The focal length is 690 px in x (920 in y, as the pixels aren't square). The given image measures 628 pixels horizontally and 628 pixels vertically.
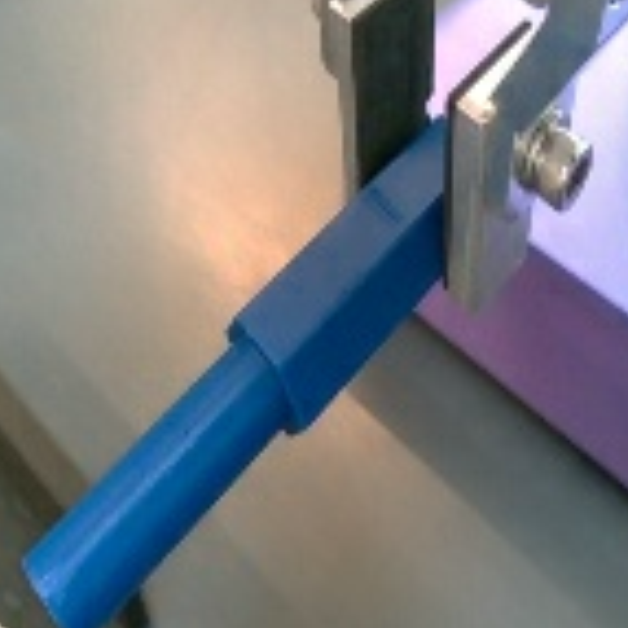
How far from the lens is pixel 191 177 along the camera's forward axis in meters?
0.292

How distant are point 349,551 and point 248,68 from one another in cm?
19.4

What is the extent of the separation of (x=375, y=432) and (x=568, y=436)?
0.211ft

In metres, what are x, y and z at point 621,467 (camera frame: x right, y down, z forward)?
(0.097, 0.036, 0.206)

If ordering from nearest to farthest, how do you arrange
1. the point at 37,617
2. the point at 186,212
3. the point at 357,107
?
the point at 357,107 < the point at 37,617 < the point at 186,212

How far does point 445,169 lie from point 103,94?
230 millimetres

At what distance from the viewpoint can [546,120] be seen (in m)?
0.121

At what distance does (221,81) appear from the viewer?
0.328m

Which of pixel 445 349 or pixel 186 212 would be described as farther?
pixel 186 212

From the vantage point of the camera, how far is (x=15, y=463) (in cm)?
18.1

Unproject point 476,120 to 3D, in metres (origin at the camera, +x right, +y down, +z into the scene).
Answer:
(0.028, -0.025, 0.117)

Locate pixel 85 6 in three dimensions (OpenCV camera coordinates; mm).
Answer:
(-111, -113, 358)

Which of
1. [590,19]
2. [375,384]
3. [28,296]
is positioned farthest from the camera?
[28,296]

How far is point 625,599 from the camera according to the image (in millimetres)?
193

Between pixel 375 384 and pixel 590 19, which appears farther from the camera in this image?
pixel 375 384

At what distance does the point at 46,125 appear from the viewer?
31.1 cm

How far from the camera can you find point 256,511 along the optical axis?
213 mm

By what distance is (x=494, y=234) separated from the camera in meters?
0.135

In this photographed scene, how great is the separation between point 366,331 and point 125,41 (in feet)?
0.815

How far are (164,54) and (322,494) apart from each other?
7.68 inches

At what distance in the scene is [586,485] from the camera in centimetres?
21.4

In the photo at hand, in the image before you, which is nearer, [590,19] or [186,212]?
[590,19]
